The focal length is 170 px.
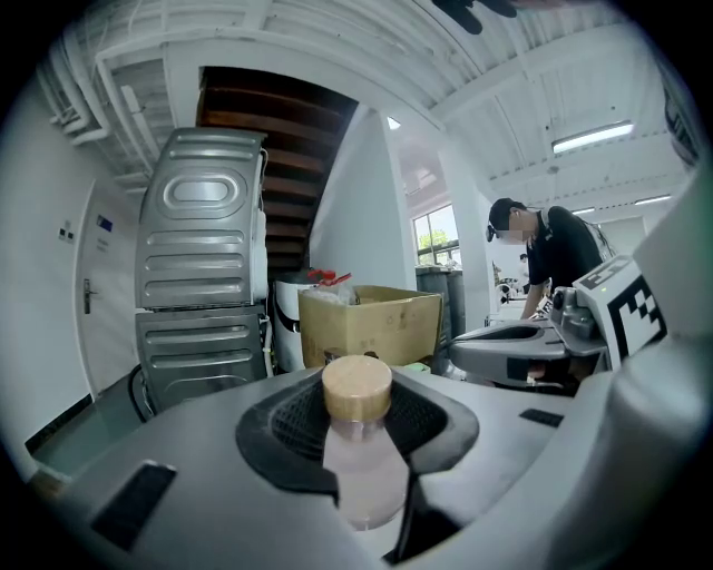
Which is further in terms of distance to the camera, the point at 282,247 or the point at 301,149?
the point at 282,247

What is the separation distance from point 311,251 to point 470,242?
5.976 ft

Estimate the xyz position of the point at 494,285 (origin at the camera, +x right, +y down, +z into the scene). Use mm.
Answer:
(1241, -2, 1256)

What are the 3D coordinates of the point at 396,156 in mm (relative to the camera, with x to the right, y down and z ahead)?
(298, -942, 1030)

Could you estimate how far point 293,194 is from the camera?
1538mm

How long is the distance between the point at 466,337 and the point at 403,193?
1125 mm

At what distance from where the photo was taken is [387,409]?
0.086m

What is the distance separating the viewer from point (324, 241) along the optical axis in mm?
1806

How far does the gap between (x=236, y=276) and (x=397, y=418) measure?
669 millimetres

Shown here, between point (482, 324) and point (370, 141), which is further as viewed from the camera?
point (482, 324)

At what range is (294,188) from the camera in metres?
1.510

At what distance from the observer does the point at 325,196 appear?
170.3cm

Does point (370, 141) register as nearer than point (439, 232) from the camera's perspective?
Yes

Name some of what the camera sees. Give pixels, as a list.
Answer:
- dark shirt (557, 262)
- bottle (359, 480)

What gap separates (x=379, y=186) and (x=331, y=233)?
2.392 ft

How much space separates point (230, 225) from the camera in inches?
21.22

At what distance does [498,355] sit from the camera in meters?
0.104

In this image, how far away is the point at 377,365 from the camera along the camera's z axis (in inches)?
3.76
